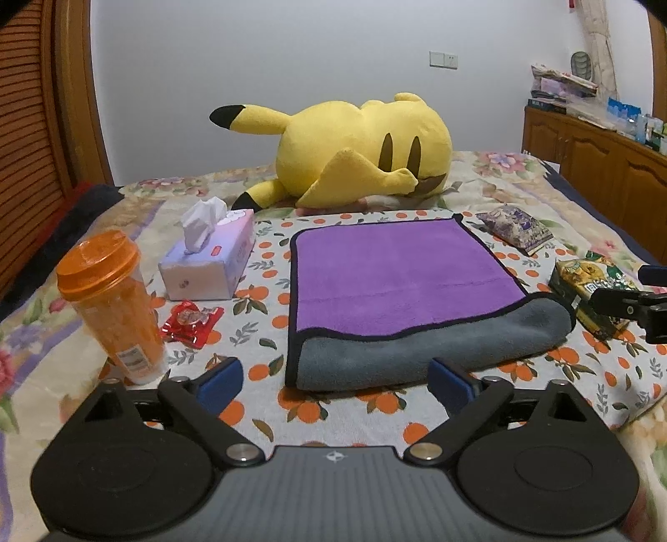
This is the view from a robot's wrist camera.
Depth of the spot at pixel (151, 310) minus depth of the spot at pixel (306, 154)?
about -30.9 cm
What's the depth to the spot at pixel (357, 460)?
about 5.8 cm
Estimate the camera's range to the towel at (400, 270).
about 39.6 cm
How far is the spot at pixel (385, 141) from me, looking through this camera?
about 58.2 cm
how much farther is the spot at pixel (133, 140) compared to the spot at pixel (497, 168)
about 50.5 cm
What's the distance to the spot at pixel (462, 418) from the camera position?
about 7.3 cm
